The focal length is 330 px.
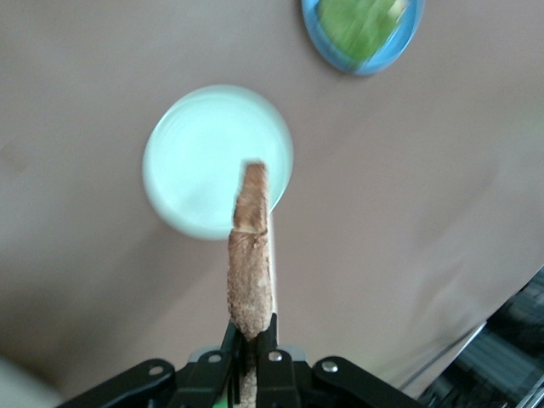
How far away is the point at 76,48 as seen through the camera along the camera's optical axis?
0.383 metres

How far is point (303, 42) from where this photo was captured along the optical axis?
0.477 metres

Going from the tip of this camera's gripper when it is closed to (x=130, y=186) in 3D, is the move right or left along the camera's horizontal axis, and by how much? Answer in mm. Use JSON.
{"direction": "left", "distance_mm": 183}

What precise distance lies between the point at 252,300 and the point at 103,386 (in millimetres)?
64

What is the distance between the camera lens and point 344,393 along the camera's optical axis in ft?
0.317

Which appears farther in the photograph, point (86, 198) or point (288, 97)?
point (288, 97)

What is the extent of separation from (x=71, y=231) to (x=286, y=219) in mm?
305

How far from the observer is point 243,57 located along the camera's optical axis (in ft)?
1.484

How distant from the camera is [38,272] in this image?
0.425 metres

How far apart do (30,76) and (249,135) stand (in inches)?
10.52

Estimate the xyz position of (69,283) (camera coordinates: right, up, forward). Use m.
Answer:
(-0.278, -0.103, 0.442)

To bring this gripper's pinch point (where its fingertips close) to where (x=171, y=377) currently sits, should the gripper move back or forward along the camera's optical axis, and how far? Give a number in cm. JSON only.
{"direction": "back", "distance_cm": 5.5}

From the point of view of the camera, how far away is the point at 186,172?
0.454 metres

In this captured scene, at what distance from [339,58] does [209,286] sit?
402mm

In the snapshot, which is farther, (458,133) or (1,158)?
(458,133)

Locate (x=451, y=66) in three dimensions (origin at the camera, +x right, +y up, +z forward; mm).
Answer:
(314, 250, 579)

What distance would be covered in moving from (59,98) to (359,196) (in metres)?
0.461

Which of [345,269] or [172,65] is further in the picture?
[345,269]

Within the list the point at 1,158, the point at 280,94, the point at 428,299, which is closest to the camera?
the point at 1,158

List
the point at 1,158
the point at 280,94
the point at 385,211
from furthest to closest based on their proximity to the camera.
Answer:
the point at 385,211
the point at 280,94
the point at 1,158

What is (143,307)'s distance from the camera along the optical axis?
48.7 centimetres

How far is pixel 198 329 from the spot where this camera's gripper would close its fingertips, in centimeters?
40.5

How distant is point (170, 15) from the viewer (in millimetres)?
409

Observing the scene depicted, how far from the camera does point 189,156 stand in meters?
0.452

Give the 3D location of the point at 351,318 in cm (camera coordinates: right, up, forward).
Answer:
(15.0, -21.6, 64.2)

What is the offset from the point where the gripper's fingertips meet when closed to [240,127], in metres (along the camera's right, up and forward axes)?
(-0.037, 0.176, 0.302)

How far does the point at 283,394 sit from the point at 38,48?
0.453 metres
